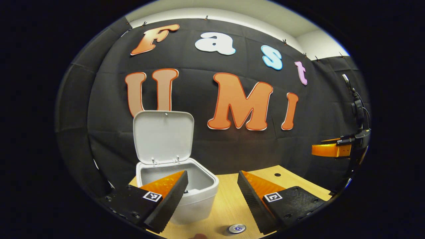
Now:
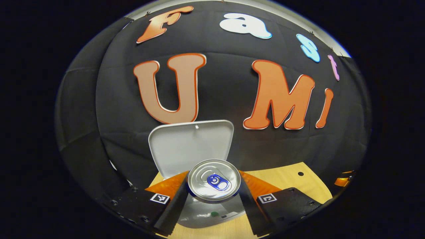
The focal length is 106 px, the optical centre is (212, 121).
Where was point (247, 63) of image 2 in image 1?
[210, 76]
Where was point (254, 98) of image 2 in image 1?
[215, 102]
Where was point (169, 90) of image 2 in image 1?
[151, 96]
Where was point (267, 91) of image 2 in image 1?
[226, 97]
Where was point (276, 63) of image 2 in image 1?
[233, 74]
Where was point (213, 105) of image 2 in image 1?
[183, 109]
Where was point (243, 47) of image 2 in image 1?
[209, 64]
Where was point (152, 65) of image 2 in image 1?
[140, 76]
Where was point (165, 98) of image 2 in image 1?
[147, 103]
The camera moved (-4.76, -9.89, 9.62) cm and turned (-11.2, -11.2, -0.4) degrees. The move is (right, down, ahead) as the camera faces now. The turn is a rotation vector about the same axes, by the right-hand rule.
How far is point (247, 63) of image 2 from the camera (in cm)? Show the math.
Match in image 1: (210, 76)
Lens distortion: too large to triangulate
Depth ≈ 32.8 cm
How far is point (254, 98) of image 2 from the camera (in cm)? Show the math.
Match in image 1: (215, 102)
Lens distortion: too large to triangulate
Depth ≈ 37.6 cm
